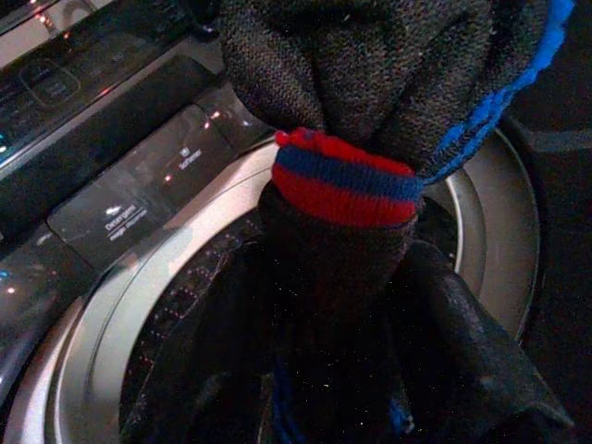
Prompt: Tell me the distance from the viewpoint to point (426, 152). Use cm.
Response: About 6.2 cm.

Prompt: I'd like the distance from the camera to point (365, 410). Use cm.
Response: Estimated at 8.3 cm.

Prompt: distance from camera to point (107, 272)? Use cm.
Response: That's 34.8 cm.

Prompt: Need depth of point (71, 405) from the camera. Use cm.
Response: Maybe 30.5 cm.

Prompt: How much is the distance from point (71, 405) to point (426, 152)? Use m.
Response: I get 0.357 m.

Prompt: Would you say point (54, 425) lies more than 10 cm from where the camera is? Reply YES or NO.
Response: YES

